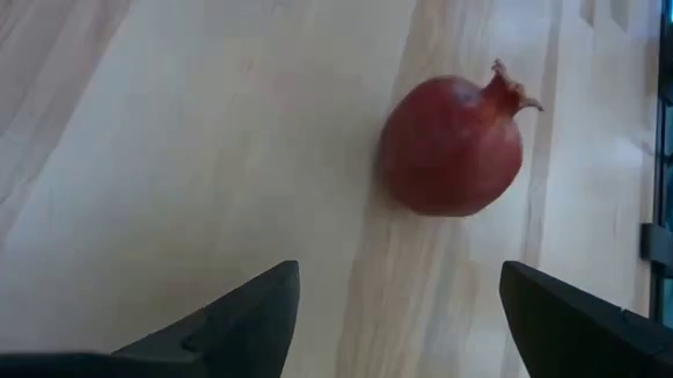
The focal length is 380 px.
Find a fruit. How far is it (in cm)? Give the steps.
Location: (452, 144)
Edge pixels: (406, 206), (504, 78)
Size in pixels = √((504 - 406)² + (206 - 78)²) = 161 px
True size ≈ 5.1 cm
Depth = focal length · true size / size in pixels = 380 · 5.1 / 161 = 12.0 cm
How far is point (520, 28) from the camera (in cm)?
20.7
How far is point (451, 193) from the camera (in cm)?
11.9
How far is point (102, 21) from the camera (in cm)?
10.1
